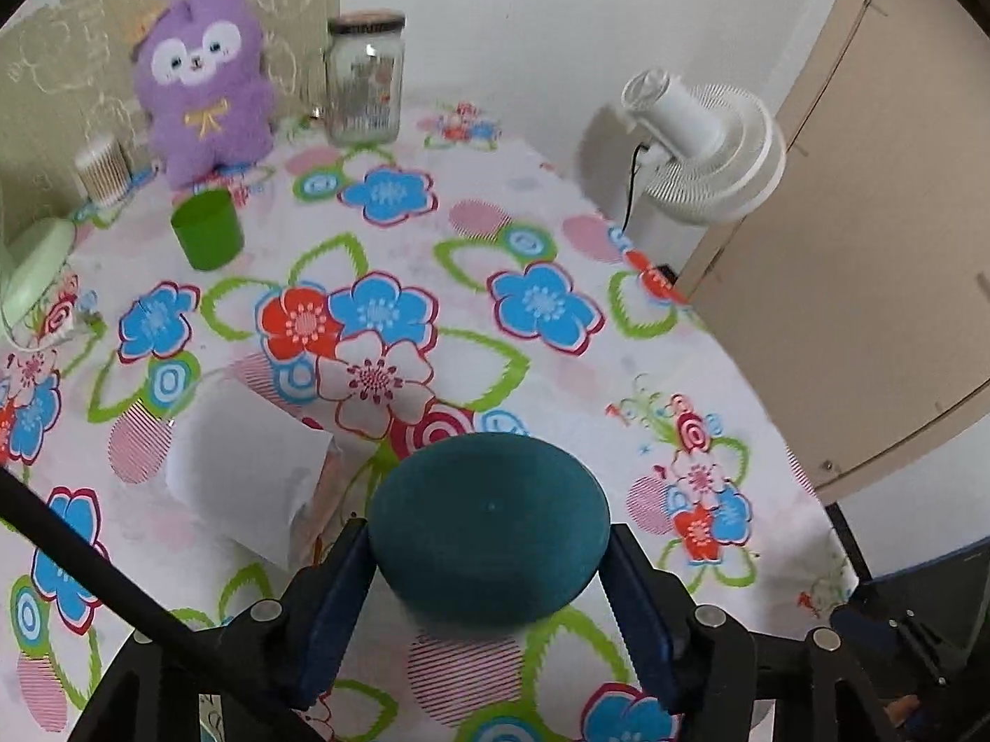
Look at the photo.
> Rotate the picture so its right edge becomes the top. Is the teal cup at (486, 529) now below or above the purple plush toy?
above
> Does a tool sliding straight from the purple plush toy to the teal cup at (486, 529) move toward the image's right edge?
yes
> Pushed sideways the short way to the frame's border, which border does the small green cup at (206, 223) hit, right or left?
left
